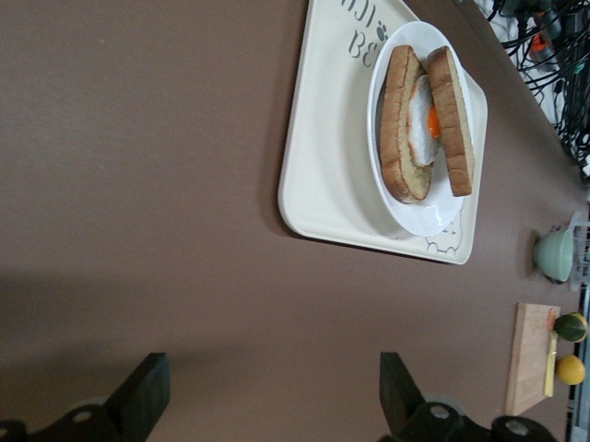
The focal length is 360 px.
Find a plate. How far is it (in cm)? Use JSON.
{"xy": [425, 218], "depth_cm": 40.6}
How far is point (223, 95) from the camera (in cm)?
24.9
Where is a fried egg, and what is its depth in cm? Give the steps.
Position in the image: (422, 120)
Edge pixels: (420, 77), (426, 165)
Size in pixels = √((426 - 420)² + (165 - 77)²) = 88 px
Real size ≈ 8.9 cm
Distance = focal length × real size / size in pixels = 360 × 8.9 / 88 = 36.4 cm
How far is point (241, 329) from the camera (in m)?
0.27
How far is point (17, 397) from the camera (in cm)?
17.9
